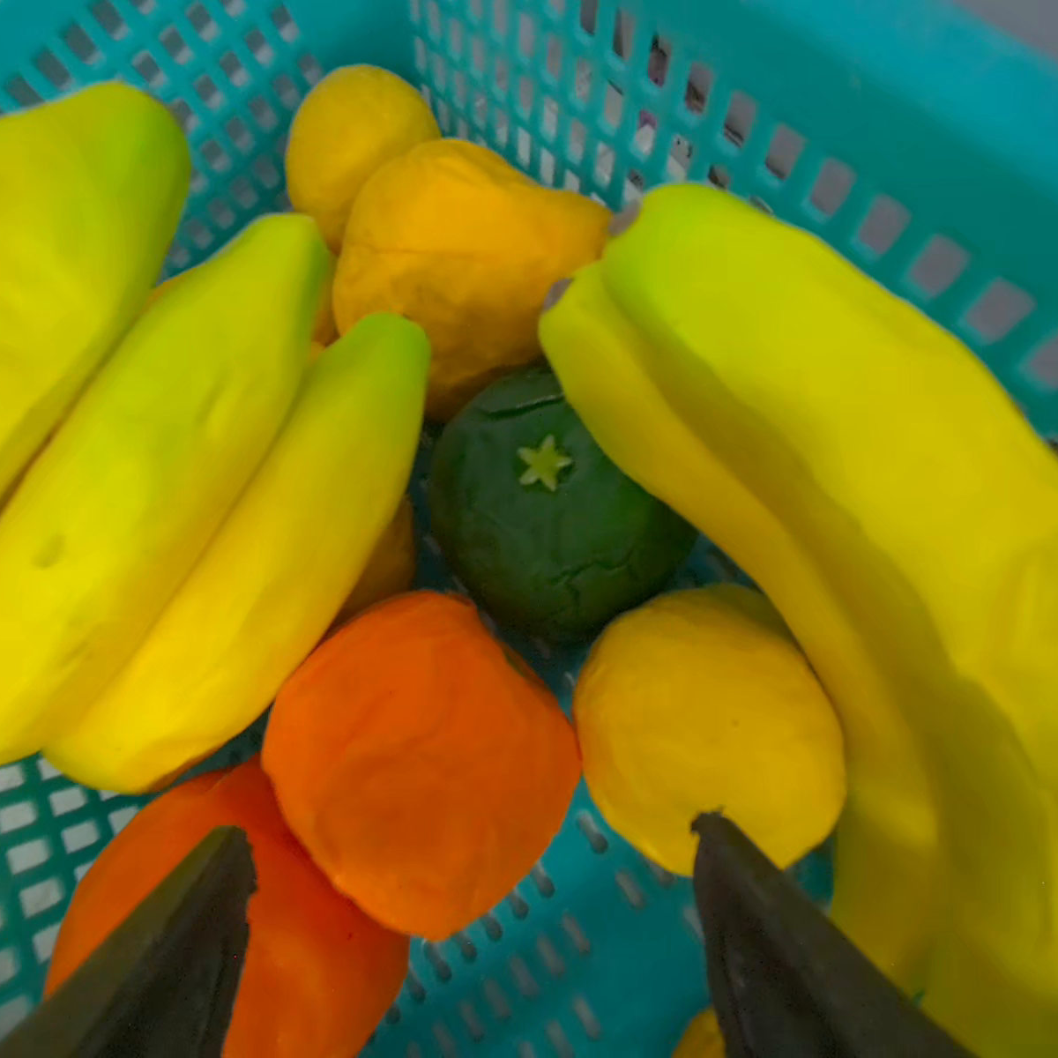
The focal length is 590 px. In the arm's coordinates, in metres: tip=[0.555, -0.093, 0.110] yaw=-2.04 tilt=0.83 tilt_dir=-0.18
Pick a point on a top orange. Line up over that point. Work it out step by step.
Top orange: pixel (420, 760)
Going straight down, the gripper lands at: (491, 828)
Offset right in the picture: about -0.012 m
Offset up in the picture: about 0.012 m
Picture right, in the arm's axes = (cos(yaw), sin(yaw)) = (cos(-2.04), sin(-2.04)) = (-0.452, -0.892)
Picture up, in the arm's axes = (-sin(yaw), cos(yaw)) = (0.892, -0.452)
Move = offset right * picture right + offset up * picture up = -0.012 * (-0.452, -0.892) + 0.012 * (0.892, -0.452) = (0.016, 0.005) m
New position = tip + move = (0.555, -0.093) + (0.016, 0.005) = (0.571, -0.088) m
Length of the move = sqrt(0.016^2 + 0.005^2) = 0.017 m
Lined up already (within 0.02 m)? 0.017 < 0.02, so yes
